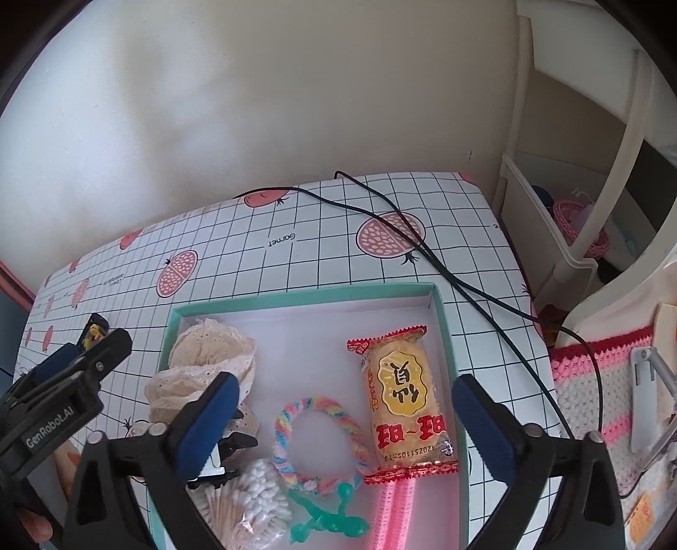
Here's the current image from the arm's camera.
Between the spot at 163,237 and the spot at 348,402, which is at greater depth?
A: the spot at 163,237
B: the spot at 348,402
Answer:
A
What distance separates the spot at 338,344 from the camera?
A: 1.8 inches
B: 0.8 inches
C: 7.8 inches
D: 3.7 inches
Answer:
C
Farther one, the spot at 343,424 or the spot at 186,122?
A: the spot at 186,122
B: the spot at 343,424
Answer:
A
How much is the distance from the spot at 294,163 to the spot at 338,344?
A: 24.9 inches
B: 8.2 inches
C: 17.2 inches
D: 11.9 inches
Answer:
D
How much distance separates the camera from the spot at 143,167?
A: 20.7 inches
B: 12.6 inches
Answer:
B
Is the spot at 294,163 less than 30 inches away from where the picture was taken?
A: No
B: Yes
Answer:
B
